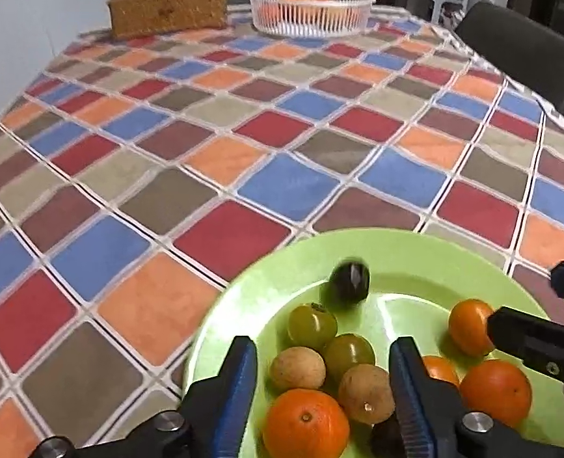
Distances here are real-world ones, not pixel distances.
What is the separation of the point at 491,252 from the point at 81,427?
1.019 feet

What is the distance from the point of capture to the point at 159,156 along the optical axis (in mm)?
385

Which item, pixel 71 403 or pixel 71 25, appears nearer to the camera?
pixel 71 403

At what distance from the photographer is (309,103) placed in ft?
1.540

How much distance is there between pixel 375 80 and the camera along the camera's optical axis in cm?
53.2

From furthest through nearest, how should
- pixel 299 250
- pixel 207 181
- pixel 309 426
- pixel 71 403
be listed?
1. pixel 207 181
2. pixel 299 250
3. pixel 71 403
4. pixel 309 426

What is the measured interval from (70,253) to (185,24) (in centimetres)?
64.9

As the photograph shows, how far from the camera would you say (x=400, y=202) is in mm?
326

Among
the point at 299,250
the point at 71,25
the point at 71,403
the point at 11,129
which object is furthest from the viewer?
the point at 71,25

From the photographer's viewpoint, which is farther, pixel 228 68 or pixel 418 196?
pixel 228 68

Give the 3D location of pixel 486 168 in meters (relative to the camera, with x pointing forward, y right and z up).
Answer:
(0.369, 0.208, 0.064)

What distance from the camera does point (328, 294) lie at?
245 mm

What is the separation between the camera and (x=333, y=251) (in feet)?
0.854

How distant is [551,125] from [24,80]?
174.4 cm

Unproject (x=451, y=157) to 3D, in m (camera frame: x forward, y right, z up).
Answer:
(0.382, 0.173, 0.075)

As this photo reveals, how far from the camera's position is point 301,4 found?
640 millimetres

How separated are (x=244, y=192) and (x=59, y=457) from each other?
0.285 metres

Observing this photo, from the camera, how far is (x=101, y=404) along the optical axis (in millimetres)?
198

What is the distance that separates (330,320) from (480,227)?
6.87 inches

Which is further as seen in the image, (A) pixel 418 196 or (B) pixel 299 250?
(A) pixel 418 196

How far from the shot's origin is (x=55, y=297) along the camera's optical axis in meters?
0.256

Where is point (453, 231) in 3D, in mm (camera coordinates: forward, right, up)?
(299, 136, -1)

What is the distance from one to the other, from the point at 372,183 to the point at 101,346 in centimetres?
25.4
